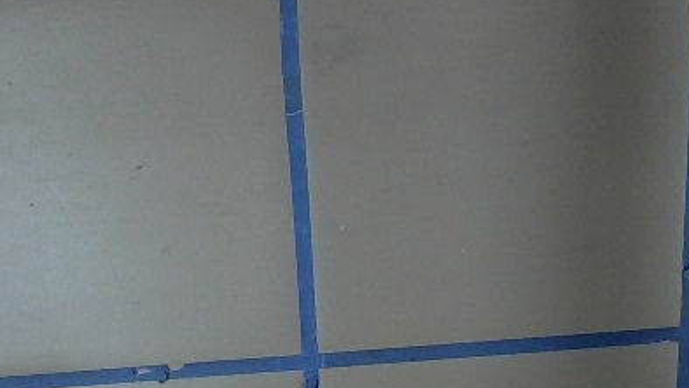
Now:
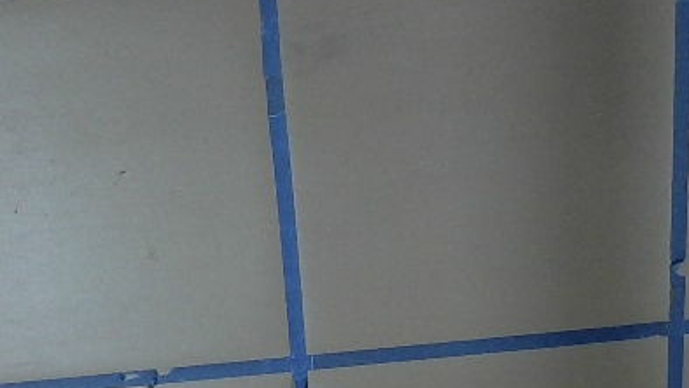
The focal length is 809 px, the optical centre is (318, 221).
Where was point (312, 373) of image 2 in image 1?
[323, 371]
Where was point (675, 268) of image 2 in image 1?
[687, 273]
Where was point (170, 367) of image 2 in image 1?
[182, 363]
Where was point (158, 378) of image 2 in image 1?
[169, 373]
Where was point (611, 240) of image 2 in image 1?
[623, 244]
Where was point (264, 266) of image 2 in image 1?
[278, 264]
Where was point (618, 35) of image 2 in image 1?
[635, 41]
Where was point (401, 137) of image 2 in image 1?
[417, 138]
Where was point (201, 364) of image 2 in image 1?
[213, 360]
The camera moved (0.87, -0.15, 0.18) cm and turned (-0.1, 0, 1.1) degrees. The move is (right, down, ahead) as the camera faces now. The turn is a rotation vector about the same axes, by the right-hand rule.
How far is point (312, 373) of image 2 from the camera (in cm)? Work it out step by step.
In image 1: (323, 371)
Lens distortion: small
Corrected for the turn = (323, 371) rotated by (0.1, 0, -1.1) degrees = (326, 369)
Disparity in x = 326 − 312 = 14 px
Pixels from centre = 326 − 318 = 8 px
Depth = (focal length × move right − pixels from centre × move ahead) / disparity = (809 × 0.87 − 8 × 0.18) / 14 = (703.83 − 1.44) / 14 = 702.39 / 14 = 50.2 cm
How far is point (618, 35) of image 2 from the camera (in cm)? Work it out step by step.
In image 1: (635, 41)
Lens distortion: small
Corrected for the turn = (635, 41) rotated by (0.1, 0, -1.1) degrees = (632, 33)
Disparity in x = 632 − 618 = 14 px
Pixels from centre = 632 − 318 = 314 px
Depth = (focal length × move right − pixels from centre × move ahead) / disparity = (809 × 0.87 − 314 × 0.18) / 14 = (703.83 − 56.52) / 14 = 647.31 / 14 = 46.2 cm
